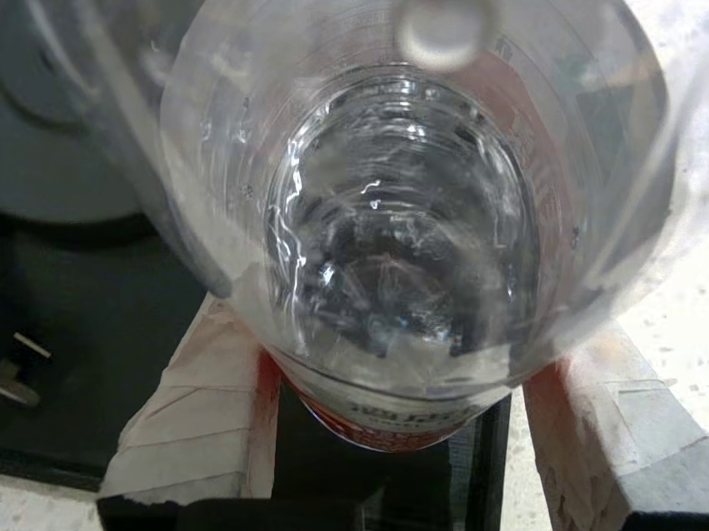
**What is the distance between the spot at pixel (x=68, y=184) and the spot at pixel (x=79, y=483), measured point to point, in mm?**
95 mm

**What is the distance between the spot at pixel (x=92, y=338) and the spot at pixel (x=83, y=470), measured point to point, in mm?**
42 mm

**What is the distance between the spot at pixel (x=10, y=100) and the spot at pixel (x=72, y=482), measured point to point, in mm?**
130 mm

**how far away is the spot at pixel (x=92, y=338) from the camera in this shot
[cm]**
17.8 cm

